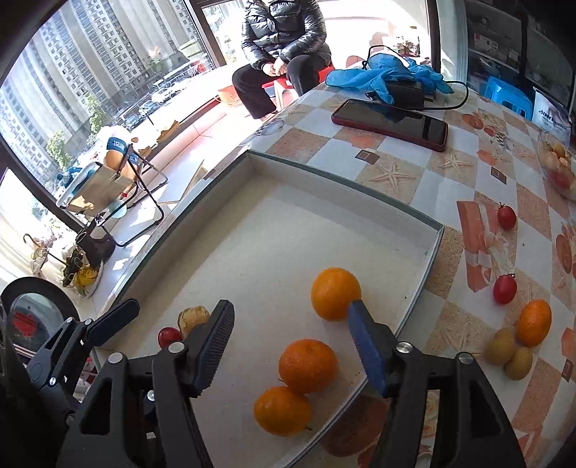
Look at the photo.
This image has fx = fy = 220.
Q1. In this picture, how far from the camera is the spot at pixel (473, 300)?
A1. approx. 12.6 centimeters

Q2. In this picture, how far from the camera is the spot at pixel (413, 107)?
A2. approx. 25.0 centimeters

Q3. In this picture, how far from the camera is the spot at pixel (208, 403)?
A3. approx. 13.4 centimeters

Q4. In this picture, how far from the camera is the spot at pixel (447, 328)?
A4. approx. 12.4 centimeters

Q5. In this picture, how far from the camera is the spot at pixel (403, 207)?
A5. approx. 14.7 centimeters

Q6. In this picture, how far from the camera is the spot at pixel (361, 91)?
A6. approx. 30.8 centimeters

